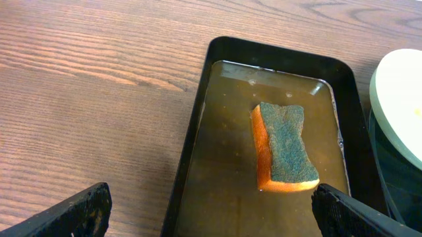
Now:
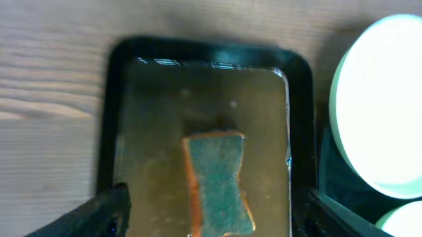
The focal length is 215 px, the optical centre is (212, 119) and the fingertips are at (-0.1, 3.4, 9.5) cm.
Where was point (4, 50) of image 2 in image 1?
[133, 47]
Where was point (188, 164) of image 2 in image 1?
[259, 122]
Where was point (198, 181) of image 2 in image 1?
[268, 131]
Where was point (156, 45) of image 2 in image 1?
[239, 49]
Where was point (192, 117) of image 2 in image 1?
[258, 100]
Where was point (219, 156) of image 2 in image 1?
[285, 117]
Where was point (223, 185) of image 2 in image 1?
[288, 140]
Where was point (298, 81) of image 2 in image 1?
[342, 80]
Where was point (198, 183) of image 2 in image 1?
[269, 132]
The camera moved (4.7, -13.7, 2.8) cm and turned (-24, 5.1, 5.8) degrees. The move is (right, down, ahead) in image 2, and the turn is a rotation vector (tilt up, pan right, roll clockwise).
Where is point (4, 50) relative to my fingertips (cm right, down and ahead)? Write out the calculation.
In image 1: (133, 47)
Lens distortion: small
Corrected for the turn = (133, 47) rotated by (24, -5.1, -5.8) degrees = (69, -71)
Shift in y = -71 - 50 = -121 px
Pixels from centre = -71 - 119 = -190 px
Depth = (focal length × move down - pixels from centre × move ahead) / shift = (215 × (-13.7) - (-190) × 2.8) / (-121) = (-2945.5 - (-532)) / (-121) = -2413.5 / (-121) = 19.9 cm
Right of the camera ≈ -19.5 cm
Down from the camera ≈ -6.5 cm
From the fingertips = (right, down, depth) - fingertips = (-19.5, -6.5, 19.9) - (-0.1, 3.4, 9.5) = (-19.4, -9.9, 10.4) cm
Between the fingers? no
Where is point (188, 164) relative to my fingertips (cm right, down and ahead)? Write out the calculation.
In image 1: (259, 122)
Lens distortion: small
Corrected for the turn = (259, 122) rotated by (24, -5.1, -5.8) degrees = (238, 23)
Shift in y = 23 - 164 = -141 px
Pixels from centre = 23 - 119 = -96 px
Depth = (focal length × move down - pixels from centre × move ahead) / shift = (215 × (-13.7) - (-96) × 2.8) / (-141) = (-2945.5 - (-268.8)) / (-141) = -2676.7 / (-141) = 19.0 cm
Right of the camera = (x - centre x) × depth / focal length = (188 - 212) × 19.0 / 215 = -2.1 cm
Down from the camera = (y - centre y) × depth / focal length = (164 - 119) × 19.0 / 215 = 4.0 cm
From the fingertips = (right, down, depth) - fingertips = (-2.1, 4.0, 19.0) - (-0.1, 3.4, 9.5) = (-2.0, 0.6, 9.5) cm
Between the fingers? no
